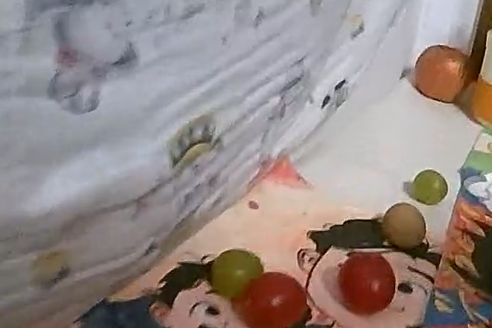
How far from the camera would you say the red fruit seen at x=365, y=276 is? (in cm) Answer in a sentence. Seen from the camera, the red fruit seen at x=365, y=276 lies at a depth of 32.1 centimeters.
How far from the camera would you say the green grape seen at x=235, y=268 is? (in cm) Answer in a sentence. Seen from the camera, the green grape seen at x=235, y=268 lies at a depth of 31.9 centimeters.
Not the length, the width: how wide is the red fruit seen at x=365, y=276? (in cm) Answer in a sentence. Side to side, the width of the red fruit seen at x=365, y=276 is about 3.1 centimeters.
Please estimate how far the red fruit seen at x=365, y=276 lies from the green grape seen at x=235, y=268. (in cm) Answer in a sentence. The red fruit seen at x=365, y=276 and the green grape seen at x=235, y=268 are 6.6 centimeters apart.
